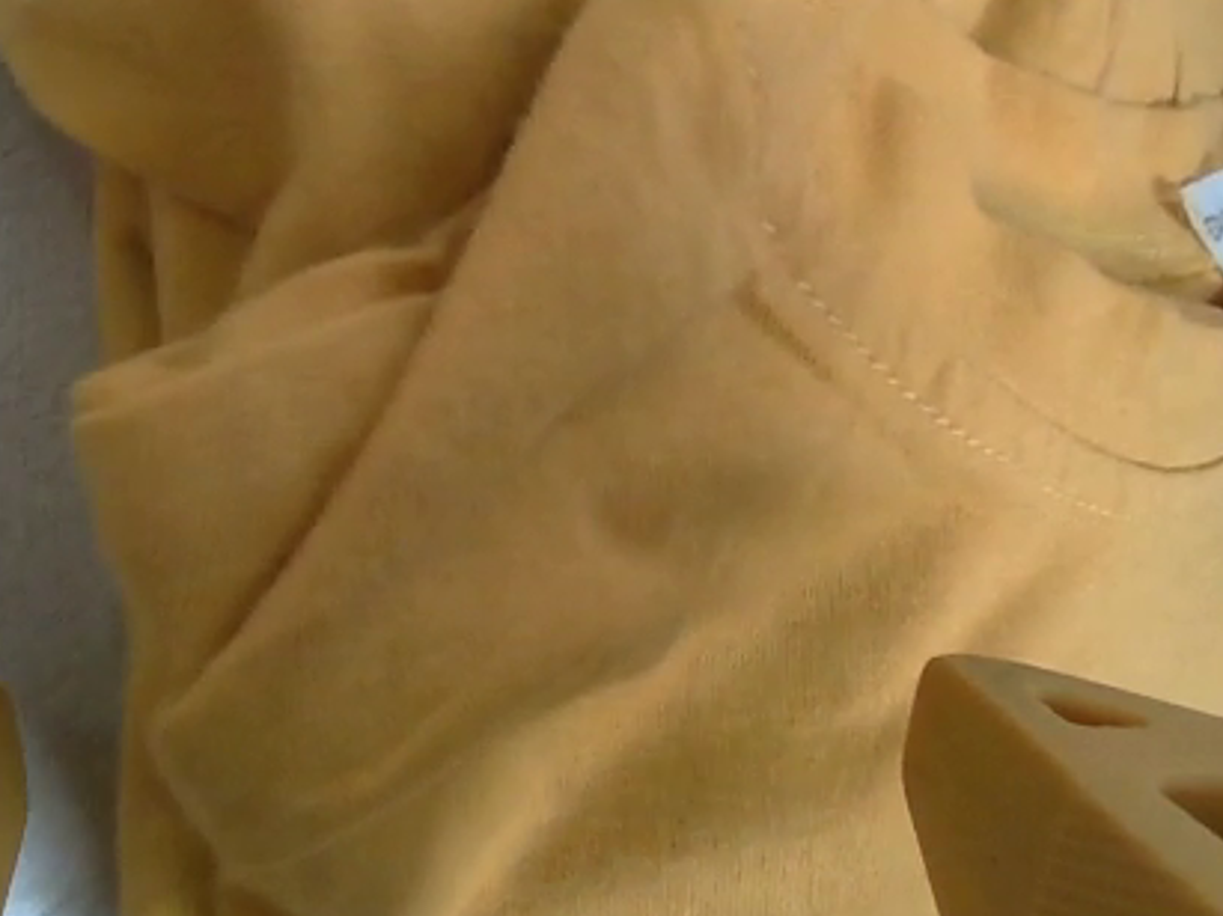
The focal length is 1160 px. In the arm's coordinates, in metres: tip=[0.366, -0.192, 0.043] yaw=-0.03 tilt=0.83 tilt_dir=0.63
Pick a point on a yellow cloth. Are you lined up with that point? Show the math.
Yellow cloth: pixel (665, 322)
Where the gripper would land if lowered vertically: (453, 715)
Gap right in the image: about 0.009 m
Gap up in the image: about 0.031 m
Image right, in the arm's axes = (cos(yaw), sin(yaw)) = (cos(-0.03), sin(-0.03)) = (1.000, -0.030)
Image up, in the arm's axes = (-sin(yaw), cos(yaw)) = (0.030, 1.000)
Move = gap right * image right + gap up * image up = 0.009 * (1.000, -0.030) + 0.031 * (0.030, 1.000) = (0.010, 0.031) m
Target = tip + move = (0.366, -0.192) + (0.010, 0.031) = (0.376, -0.161) m
Length of the move = sqrt(0.010^2 + 0.031^2) = 0.033 m
Lined up (within 0.02 m)? 0.033 >= 0.02, so no
